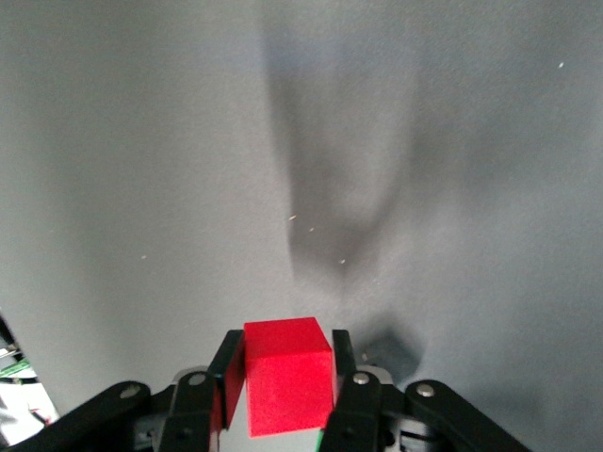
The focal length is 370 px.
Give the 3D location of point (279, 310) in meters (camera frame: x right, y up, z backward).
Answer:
(-0.015, -0.052, -0.230)

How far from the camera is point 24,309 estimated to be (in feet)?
0.968

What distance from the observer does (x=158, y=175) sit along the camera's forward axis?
0.684ft

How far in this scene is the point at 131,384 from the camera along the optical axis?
11.1 centimetres

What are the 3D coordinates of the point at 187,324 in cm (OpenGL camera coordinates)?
(-8.2, -6.8, -25.6)

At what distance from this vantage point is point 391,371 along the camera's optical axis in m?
0.229

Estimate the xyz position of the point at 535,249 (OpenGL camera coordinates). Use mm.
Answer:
(112, -10, -175)

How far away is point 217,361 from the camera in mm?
132

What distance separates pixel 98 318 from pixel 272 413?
0.661 ft

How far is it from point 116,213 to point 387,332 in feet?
0.600

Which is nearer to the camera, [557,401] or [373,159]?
[373,159]

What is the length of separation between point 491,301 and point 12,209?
0.309 m

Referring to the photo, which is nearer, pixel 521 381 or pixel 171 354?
pixel 521 381

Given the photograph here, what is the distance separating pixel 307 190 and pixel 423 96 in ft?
0.232

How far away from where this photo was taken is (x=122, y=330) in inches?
10.87

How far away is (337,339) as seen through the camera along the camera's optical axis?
0.148 metres

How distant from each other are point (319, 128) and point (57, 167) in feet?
0.548

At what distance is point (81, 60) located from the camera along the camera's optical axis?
18.9 centimetres

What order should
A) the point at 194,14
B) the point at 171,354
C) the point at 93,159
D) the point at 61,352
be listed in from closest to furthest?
the point at 194,14 < the point at 93,159 < the point at 171,354 < the point at 61,352

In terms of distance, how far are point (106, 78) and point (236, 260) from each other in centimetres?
12.1

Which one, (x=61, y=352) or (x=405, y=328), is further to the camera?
(x=61, y=352)

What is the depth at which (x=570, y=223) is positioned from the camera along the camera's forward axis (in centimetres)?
16.6

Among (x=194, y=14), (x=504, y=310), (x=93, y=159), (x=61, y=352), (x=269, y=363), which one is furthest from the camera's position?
(x=61, y=352)
